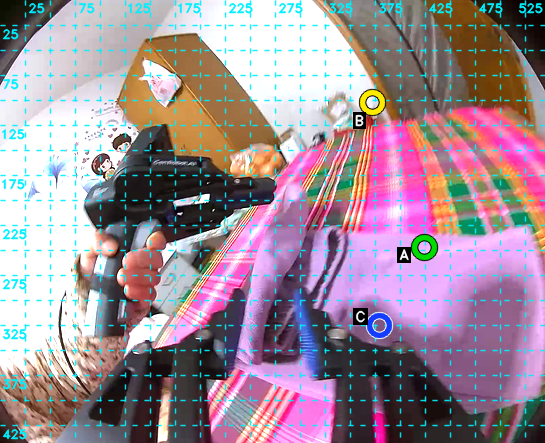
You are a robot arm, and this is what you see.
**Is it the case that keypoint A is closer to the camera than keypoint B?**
yes

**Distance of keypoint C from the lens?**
About 141 millimetres.

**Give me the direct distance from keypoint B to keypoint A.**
That's roughly 1491 millimetres.

